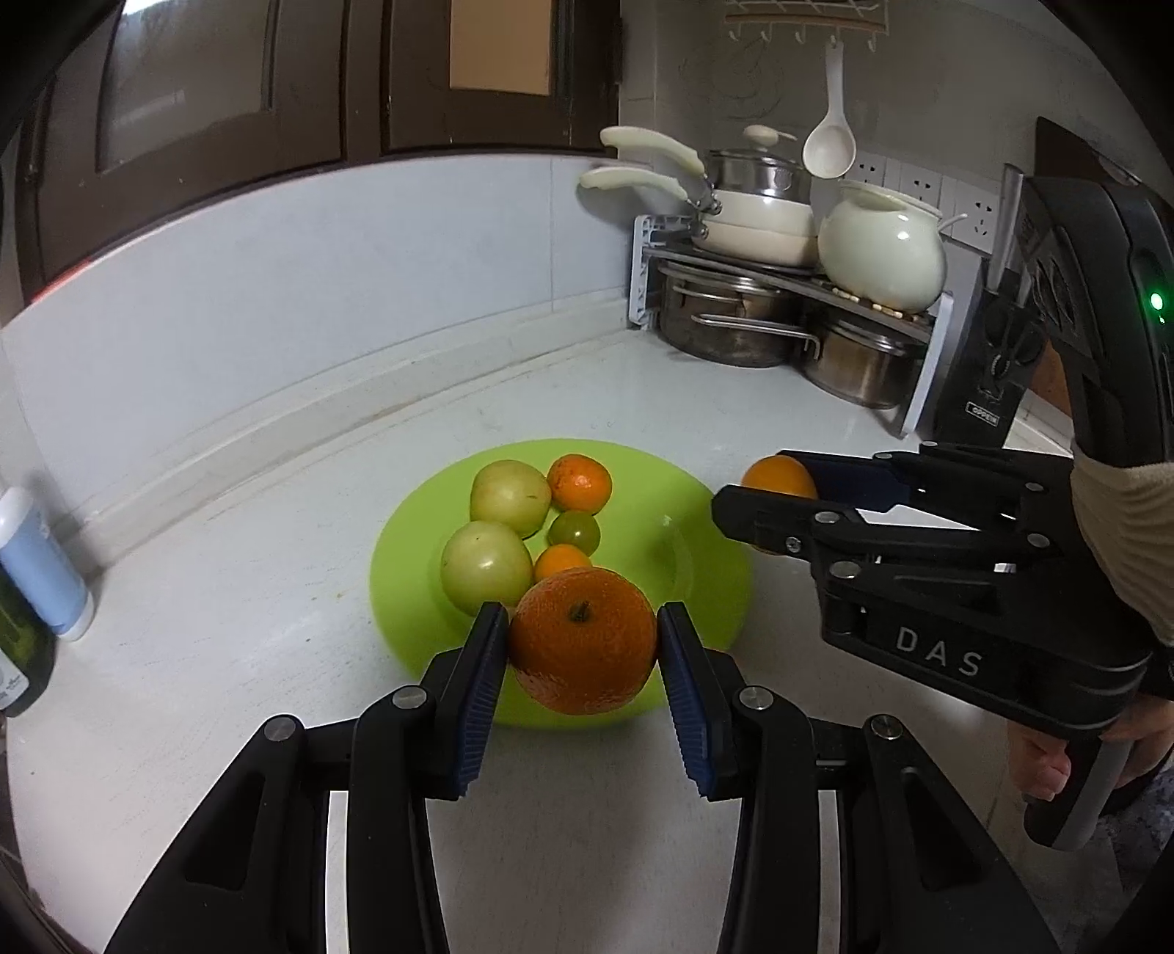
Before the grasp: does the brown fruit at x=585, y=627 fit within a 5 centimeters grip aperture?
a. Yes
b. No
a.

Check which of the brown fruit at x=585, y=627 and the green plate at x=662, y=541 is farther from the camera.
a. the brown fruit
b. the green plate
b.

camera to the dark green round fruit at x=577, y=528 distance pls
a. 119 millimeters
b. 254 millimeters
b.

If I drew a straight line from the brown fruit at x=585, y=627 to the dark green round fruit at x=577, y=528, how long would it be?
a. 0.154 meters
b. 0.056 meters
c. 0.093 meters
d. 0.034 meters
a.

